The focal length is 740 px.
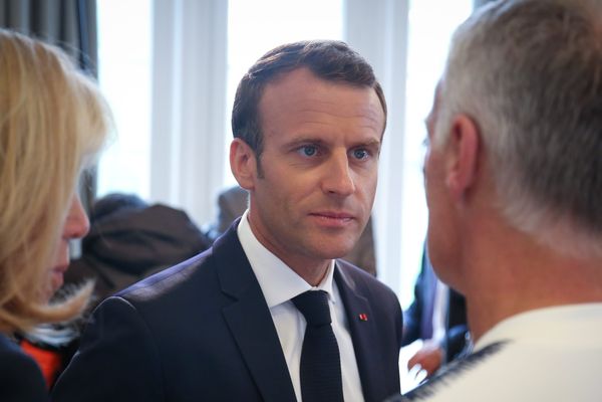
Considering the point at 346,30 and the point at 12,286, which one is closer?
the point at 12,286

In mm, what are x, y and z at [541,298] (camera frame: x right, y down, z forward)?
(283, 115, 867)

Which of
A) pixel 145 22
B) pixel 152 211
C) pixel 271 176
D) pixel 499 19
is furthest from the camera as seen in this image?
pixel 145 22

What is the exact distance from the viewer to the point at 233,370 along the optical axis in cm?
139

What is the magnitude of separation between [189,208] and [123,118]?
1.96 feet

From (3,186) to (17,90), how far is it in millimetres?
140

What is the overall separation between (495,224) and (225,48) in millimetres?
3285

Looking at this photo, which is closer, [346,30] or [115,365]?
[115,365]

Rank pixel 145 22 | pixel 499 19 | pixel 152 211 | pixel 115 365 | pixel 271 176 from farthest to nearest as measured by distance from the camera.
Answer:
pixel 145 22 > pixel 152 211 > pixel 271 176 > pixel 115 365 > pixel 499 19

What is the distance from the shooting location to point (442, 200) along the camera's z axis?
991 mm

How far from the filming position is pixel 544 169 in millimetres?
868

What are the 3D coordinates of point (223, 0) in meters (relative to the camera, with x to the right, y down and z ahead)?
(-0.42, -1.08, 3.98)

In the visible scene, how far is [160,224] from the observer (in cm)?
224

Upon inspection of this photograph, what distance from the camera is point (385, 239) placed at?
4.11 metres

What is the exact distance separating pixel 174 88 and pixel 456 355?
2.16 metres

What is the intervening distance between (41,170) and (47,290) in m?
0.20

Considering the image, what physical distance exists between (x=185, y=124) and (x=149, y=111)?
0.20 m

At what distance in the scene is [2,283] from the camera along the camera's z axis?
105cm

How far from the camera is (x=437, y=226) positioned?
3.29 ft

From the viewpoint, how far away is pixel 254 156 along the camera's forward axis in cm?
164

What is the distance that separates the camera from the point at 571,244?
0.87 meters

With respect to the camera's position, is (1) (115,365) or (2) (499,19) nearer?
(2) (499,19)

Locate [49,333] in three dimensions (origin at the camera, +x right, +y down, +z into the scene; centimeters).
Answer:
(-43, 23, 127)
